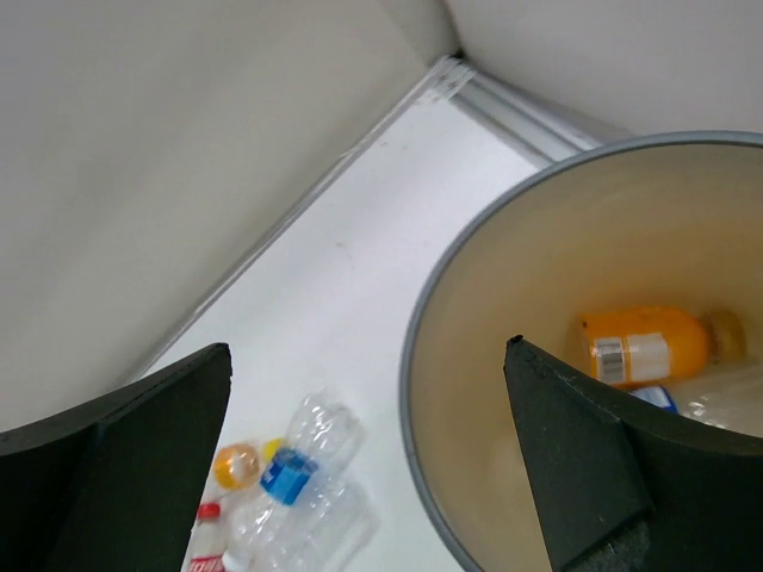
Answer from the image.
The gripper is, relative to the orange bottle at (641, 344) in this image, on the left.
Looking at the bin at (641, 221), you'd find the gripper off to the left in this shot.
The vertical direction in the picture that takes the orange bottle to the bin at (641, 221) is up.
